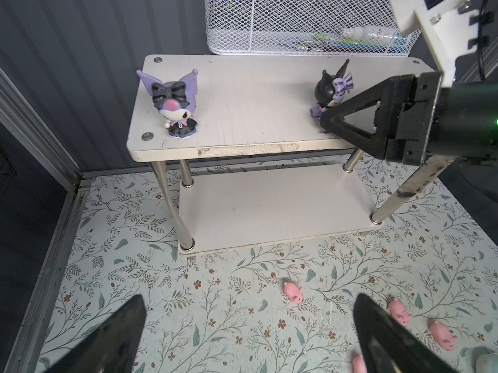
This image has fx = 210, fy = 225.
how far ahead along the gripper direction is the metal post at pixel (158, 166)
A rough figure will do. Use a full sentence.
Answer: The forward offset of the metal post at pixel (158, 166) from the gripper's fingertips along the gripper's axis is 7 inches.
What's the distance to the purple figurine at pixel (334, 86) from the camera position? A rough figure will do. Use a full sentence.
Answer: Measured from the camera, the purple figurine at pixel (334, 86) is 9 inches away.
Please tell me how far I should go up or down in the gripper's own frame to center on the purple figurine at pixel (334, 86). A rough figure will do. Use a full sentence.
Answer: Relative to where the jaws point in the wrist view, the purple figurine at pixel (334, 86) is 3 inches up.
teleop check: sideways distance from claw to the metal post at pixel (158, 166)? A rough figure will do. Use a full sentence.
Answer: The lateral offset of the metal post at pixel (158, 166) from the gripper fingertips is 4 inches left.
How far is the purple-hooded figurine at pixel (175, 101) from the end effector fingertips? A rough figure will do. Use a full sentence.
Answer: The purple-hooded figurine at pixel (175, 101) lies roughly 7 inches from the fingertips.
